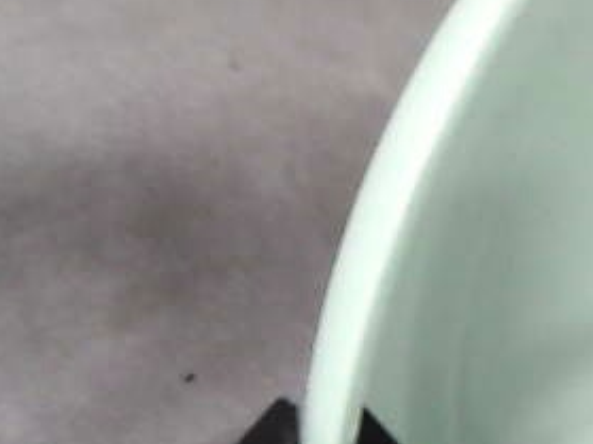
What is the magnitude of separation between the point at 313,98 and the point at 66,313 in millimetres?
171

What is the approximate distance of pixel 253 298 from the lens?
1.536ft

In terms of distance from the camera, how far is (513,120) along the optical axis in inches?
4.98

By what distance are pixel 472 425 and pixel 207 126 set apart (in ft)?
1.236

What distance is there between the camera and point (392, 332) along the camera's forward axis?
0.126 metres

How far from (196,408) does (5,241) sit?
12.9 cm

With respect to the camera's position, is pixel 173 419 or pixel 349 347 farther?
pixel 173 419

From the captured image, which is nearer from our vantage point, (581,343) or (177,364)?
(581,343)

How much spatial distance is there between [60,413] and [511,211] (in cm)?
35.0

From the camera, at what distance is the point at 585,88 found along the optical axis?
0.132 meters

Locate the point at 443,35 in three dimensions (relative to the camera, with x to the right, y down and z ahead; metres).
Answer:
(0.016, -0.020, 0.103)

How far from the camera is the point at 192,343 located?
458 millimetres

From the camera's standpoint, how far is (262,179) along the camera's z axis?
496mm

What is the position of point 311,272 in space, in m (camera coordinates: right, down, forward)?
(0.007, 0.025, 0.474)

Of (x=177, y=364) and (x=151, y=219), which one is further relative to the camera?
(x=151, y=219)

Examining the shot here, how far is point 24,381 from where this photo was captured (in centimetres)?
44.9

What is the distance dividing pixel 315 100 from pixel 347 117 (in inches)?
0.79

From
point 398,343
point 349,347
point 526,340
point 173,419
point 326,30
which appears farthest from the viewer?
point 326,30

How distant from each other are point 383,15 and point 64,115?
18.5 cm

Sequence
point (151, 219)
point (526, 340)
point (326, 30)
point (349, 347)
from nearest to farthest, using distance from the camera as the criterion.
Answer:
point (349, 347) < point (526, 340) < point (151, 219) < point (326, 30)

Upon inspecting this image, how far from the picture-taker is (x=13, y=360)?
1.487 feet

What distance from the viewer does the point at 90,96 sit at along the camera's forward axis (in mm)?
515

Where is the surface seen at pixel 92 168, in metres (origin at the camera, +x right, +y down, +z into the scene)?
(-0.106, -0.028, 0.497)
